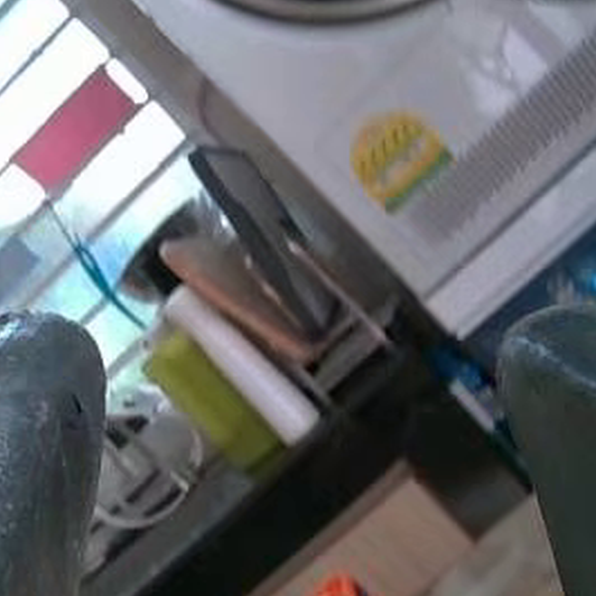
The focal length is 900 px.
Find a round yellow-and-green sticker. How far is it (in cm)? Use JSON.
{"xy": [399, 162], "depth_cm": 87.3}
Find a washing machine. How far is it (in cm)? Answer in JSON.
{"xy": [467, 81], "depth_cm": 85.1}
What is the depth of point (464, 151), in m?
0.864
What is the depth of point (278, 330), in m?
1.052
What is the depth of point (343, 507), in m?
1.025
